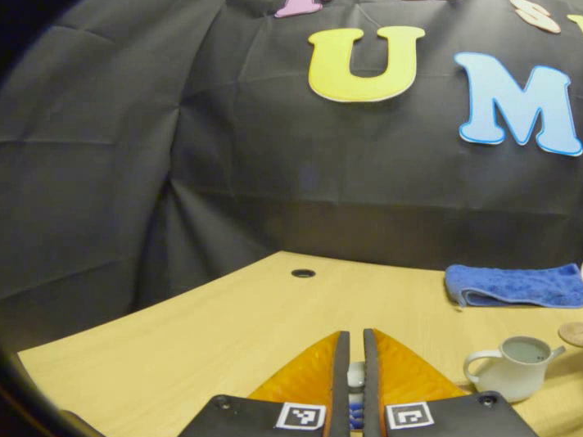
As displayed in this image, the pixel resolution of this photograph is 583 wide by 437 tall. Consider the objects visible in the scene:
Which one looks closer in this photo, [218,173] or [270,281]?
[270,281]

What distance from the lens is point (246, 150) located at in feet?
2.653

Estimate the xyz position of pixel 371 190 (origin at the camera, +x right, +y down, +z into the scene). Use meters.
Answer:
(0.213, -0.088, 0.691)

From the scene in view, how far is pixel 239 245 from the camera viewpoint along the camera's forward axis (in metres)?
0.904

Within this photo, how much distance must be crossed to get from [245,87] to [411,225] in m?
0.714

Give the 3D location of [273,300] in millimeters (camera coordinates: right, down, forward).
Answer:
(-41, 176, 486)

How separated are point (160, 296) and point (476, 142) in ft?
3.922

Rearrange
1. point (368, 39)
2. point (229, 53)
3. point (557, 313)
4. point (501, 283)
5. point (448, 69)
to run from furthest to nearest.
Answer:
point (229, 53), point (368, 39), point (448, 69), point (501, 283), point (557, 313)

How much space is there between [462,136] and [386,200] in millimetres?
292

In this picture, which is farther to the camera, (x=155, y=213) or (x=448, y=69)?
(x=155, y=213)

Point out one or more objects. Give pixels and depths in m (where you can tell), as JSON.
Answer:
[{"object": "round coaster", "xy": [581, 334]}, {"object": "wooden table", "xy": [220, 337], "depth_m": 0.342}]

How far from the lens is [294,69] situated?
28.25 inches

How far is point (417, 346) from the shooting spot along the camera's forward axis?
30.8cm

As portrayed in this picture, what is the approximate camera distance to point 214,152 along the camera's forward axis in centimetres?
84.6

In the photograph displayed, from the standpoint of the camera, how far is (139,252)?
0.807m

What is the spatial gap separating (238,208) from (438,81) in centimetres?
75.6

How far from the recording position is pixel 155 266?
0.881 metres

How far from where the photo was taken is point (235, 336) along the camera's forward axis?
347mm
